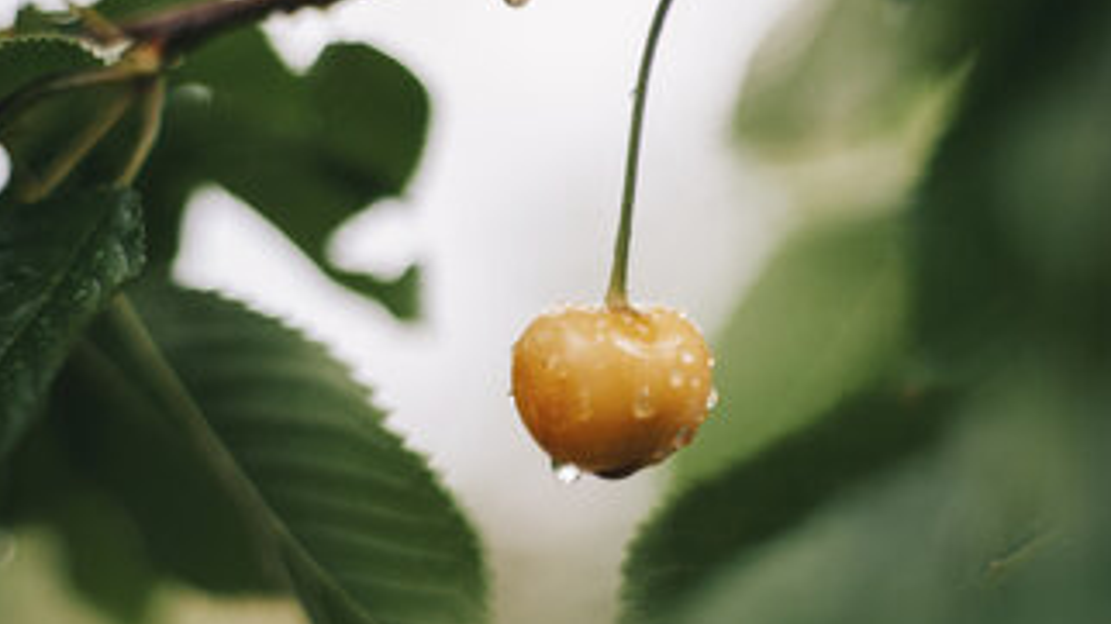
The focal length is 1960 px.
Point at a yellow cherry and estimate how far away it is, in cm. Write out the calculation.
Pixel: (612, 384)
Opposite edges: (512, 384), (712, 387)
Span in pixels = √((712 - 512)² + (387 - 384)²) = 200 px
Real span ≈ 2.2 cm
Depth = focal length · real span / span in pixels = 1960 · 2.2 / 200 = 21.6 cm
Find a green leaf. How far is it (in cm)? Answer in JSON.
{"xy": [322, 498], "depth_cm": 23.7}
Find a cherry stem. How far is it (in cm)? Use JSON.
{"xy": [643, 108], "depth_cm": 21.4}
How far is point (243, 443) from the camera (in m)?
0.24
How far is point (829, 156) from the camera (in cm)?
26.7
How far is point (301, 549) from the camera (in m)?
0.23
